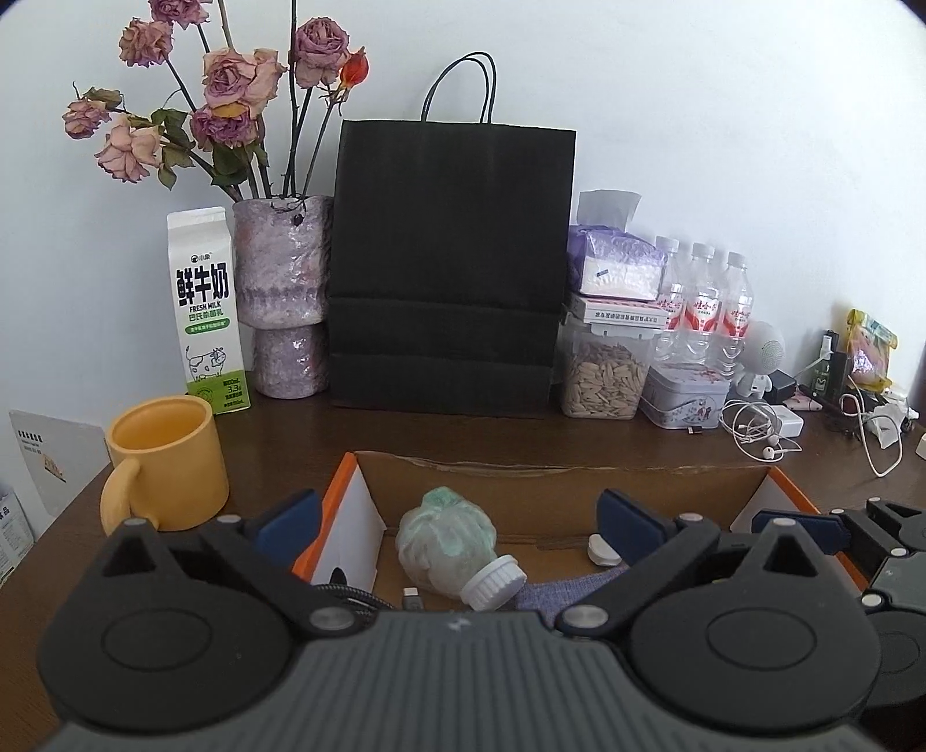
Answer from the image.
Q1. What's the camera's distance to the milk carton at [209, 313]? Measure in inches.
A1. 15.9 inches

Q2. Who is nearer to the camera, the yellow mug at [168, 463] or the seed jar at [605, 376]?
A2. the yellow mug

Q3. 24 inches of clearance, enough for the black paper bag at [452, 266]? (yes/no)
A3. yes

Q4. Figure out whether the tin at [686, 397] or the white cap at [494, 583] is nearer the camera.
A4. the white cap

